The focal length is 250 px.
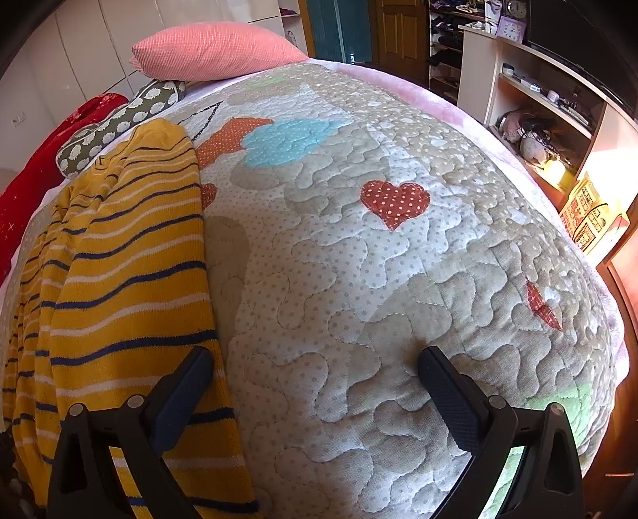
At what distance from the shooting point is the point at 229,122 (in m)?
0.266

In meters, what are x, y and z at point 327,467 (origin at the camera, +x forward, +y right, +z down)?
(0.072, 0.004, 0.080)

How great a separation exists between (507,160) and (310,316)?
0.279m

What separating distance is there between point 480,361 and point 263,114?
310 mm

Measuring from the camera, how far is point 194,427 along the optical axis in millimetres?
78

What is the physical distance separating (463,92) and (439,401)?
5.466 feet

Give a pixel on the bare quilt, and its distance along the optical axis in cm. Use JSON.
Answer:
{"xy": [381, 280], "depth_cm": 11.8}

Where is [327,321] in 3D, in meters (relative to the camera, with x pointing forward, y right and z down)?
(0.110, 0.004, 0.028)

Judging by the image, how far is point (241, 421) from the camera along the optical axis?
8.7 centimetres

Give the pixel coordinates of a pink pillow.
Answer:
(215, 50)

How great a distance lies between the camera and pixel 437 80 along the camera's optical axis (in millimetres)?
1503

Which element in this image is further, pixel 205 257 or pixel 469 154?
pixel 469 154

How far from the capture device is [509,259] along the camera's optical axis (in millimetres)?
115

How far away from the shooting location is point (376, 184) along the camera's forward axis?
0.158 m

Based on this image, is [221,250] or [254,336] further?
[221,250]

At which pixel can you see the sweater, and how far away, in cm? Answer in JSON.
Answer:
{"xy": [118, 289], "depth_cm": 11.7}

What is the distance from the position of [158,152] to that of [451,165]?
30.1 cm

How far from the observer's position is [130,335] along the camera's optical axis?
9.9 cm

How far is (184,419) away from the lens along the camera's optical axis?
67mm

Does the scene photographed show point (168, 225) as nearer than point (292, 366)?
No
